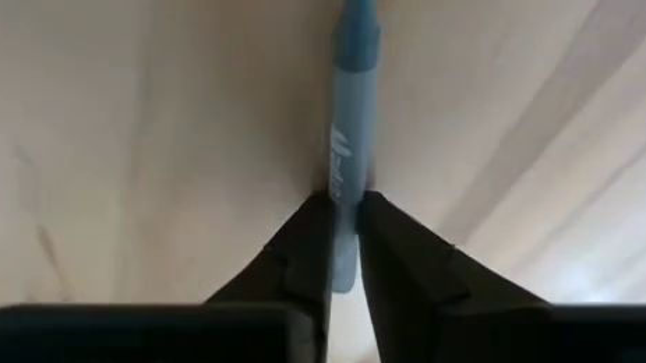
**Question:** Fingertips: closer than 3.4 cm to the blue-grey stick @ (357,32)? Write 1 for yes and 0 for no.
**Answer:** 0

